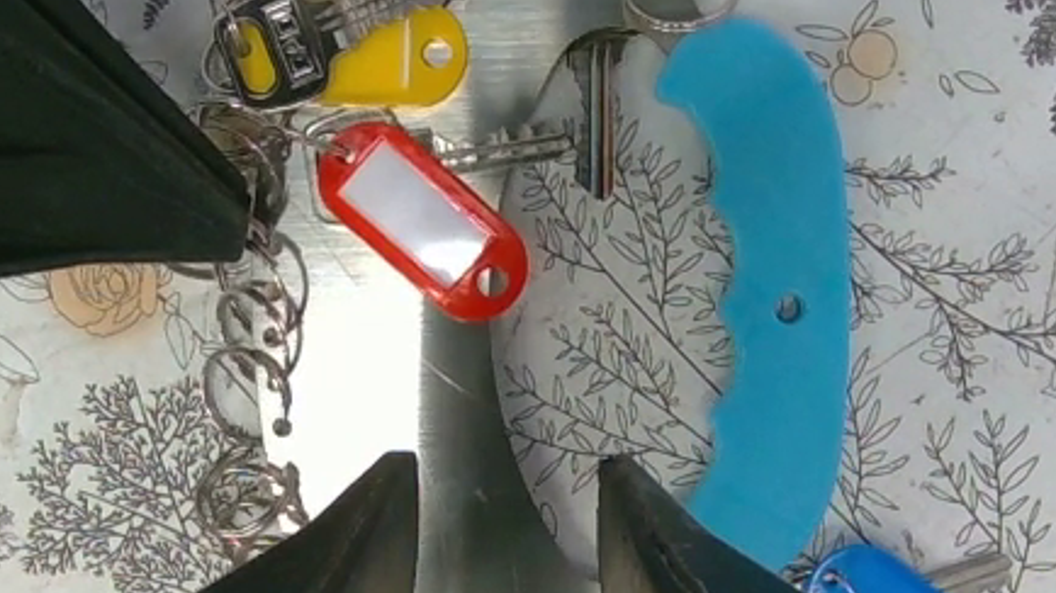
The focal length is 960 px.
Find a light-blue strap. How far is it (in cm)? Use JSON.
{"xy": [748, 88], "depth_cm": 19.4}
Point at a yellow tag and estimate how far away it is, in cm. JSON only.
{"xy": [412, 64], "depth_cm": 19.0}
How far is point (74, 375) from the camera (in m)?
0.21
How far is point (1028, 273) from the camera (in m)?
0.19
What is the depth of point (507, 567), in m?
0.20
